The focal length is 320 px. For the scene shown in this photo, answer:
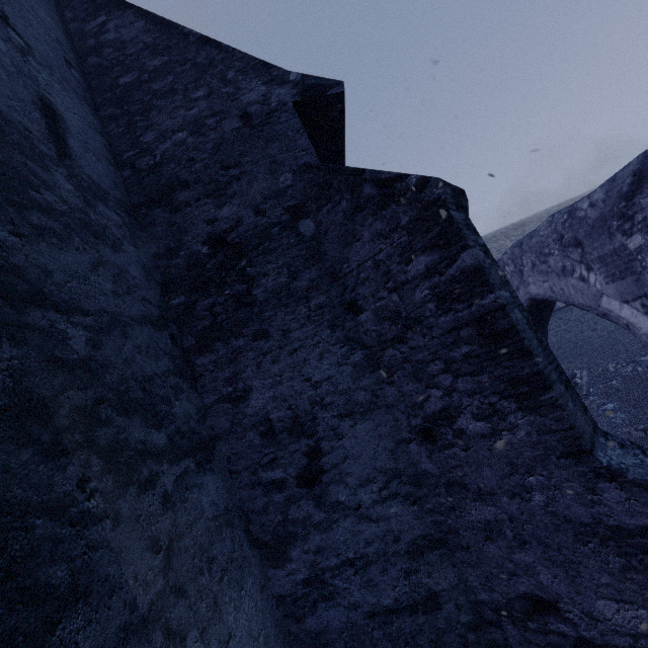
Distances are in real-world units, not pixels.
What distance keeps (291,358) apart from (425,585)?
2.65m

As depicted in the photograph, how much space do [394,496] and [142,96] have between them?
19.7ft

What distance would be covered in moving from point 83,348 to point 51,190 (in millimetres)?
1493

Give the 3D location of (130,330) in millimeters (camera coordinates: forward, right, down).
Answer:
(2953, -1767, 60)

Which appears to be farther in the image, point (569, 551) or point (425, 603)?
point (425, 603)

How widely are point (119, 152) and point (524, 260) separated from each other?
23.5 feet

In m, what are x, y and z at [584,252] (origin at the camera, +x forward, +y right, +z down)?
(4.90, 3.94, -1.08)

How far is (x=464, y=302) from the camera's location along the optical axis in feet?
9.48

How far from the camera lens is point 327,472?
11.4ft

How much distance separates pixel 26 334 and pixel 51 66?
375 centimetres

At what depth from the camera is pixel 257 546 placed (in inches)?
135

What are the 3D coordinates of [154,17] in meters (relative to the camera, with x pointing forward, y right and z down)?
(4.66, -2.44, -4.40)

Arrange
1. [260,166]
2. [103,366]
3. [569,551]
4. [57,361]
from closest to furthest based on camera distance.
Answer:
[57,361]
[103,366]
[569,551]
[260,166]

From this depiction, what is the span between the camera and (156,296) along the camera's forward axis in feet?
12.2

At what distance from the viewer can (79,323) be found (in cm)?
239

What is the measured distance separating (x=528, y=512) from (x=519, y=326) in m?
1.59

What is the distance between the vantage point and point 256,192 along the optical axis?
4.05m

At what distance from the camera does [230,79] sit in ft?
14.3

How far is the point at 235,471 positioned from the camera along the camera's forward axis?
3570 millimetres

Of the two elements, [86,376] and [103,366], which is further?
[103,366]

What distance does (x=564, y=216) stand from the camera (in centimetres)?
502

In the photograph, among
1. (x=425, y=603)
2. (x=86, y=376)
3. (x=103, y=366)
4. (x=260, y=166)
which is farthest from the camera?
(x=260, y=166)
